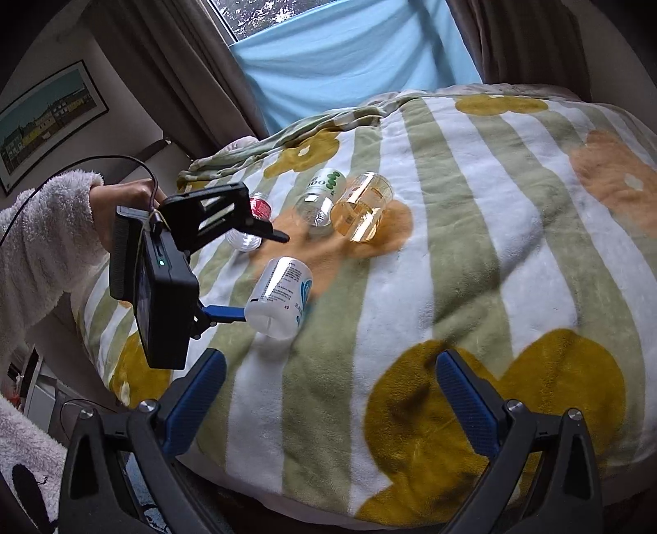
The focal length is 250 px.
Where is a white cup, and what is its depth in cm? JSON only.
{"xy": [274, 310], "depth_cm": 23.7}
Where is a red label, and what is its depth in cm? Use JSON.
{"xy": [261, 208], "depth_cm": 44.2}
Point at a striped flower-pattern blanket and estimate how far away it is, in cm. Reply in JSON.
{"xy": [512, 249], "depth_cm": 20.7}
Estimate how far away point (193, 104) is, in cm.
88.5
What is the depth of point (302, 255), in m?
0.353
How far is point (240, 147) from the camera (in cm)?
87.4
